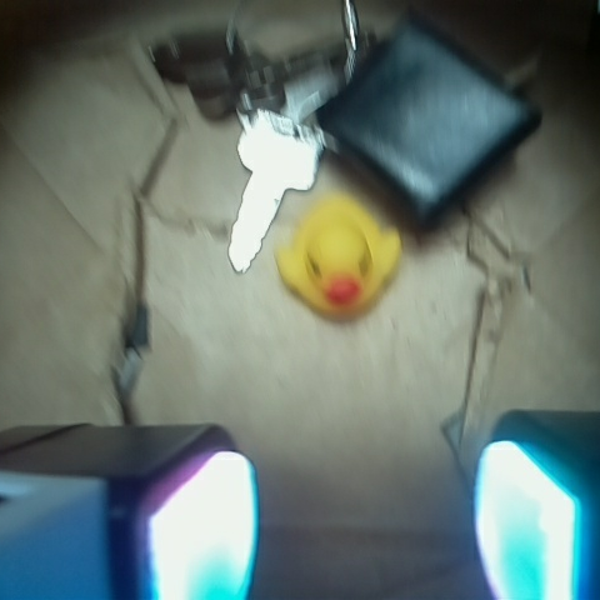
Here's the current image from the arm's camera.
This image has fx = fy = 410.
Any idea how wide the black square leather wallet is? Looks like 4.7 centimetres.
